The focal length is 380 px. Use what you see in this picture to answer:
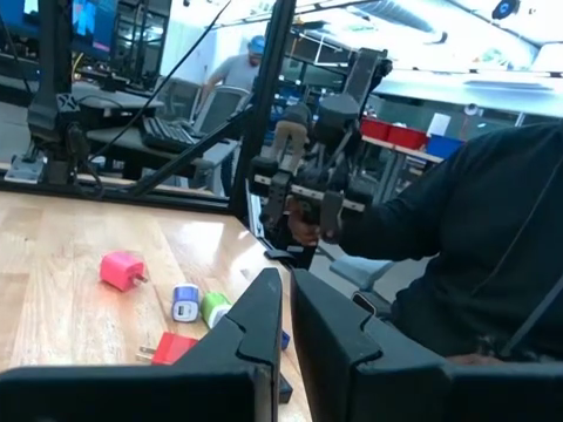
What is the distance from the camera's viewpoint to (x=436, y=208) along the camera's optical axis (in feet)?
2.155

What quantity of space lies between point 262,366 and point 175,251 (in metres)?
0.549

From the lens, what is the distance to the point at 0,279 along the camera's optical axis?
0.388m

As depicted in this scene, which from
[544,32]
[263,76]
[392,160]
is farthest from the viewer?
[544,32]

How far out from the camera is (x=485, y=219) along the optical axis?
23.16 inches

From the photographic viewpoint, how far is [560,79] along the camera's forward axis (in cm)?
449.6

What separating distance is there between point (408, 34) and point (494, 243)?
497.3 centimetres

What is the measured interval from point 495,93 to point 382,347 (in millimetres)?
5564

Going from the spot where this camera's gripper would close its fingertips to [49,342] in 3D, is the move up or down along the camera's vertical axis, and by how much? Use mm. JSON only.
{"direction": "down", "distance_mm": 100}

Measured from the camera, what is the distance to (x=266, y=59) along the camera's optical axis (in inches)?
29.15

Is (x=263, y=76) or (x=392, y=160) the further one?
(x=392, y=160)

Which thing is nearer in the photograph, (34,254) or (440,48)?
(34,254)

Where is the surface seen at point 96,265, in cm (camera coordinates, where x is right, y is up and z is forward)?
(-24.1, -7.1, 47.5)

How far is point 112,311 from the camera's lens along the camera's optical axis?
396 millimetres

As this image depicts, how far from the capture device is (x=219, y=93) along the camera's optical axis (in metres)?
1.771

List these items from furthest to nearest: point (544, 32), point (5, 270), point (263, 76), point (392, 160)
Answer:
point (544, 32), point (392, 160), point (263, 76), point (5, 270)

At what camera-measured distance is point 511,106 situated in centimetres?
471.1

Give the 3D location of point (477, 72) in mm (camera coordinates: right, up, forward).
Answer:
(2387, 1701, 4865)

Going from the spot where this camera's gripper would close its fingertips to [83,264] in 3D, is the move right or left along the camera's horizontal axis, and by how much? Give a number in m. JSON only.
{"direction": "left", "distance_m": 0.255}

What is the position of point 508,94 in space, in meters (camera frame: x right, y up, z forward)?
(2.676, 1.385, 4.743)

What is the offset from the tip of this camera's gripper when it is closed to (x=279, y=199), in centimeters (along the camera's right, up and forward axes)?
(-0.4, 3.4, 36.5)

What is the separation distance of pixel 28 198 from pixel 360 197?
547 mm

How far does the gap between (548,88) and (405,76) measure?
1541 mm

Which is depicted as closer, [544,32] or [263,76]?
[263,76]

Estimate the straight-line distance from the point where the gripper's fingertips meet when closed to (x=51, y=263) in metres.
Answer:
0.445

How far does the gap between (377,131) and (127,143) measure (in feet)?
9.523

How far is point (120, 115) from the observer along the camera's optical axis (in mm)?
1092
